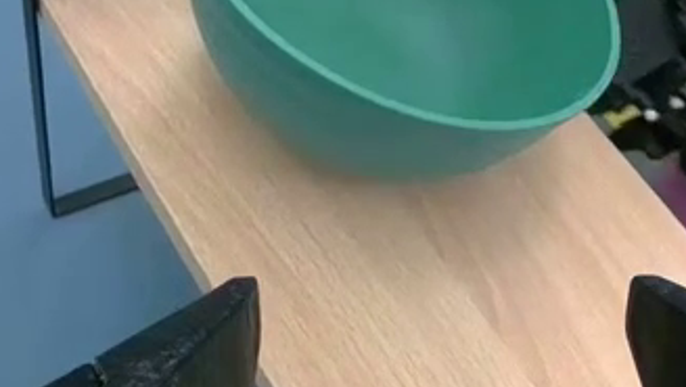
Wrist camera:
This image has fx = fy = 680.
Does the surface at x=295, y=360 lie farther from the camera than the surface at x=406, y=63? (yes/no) No
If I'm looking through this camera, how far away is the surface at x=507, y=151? Around 0.200 m
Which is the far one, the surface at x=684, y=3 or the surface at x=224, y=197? The surface at x=684, y=3
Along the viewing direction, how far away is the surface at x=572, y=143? Around 0.299 m
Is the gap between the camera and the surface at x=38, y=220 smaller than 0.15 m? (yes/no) No
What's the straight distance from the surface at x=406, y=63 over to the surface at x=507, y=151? Around 0.097 m
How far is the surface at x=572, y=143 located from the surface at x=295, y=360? Around 0.167 m
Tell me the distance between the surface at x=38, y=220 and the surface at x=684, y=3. Around 0.341 m
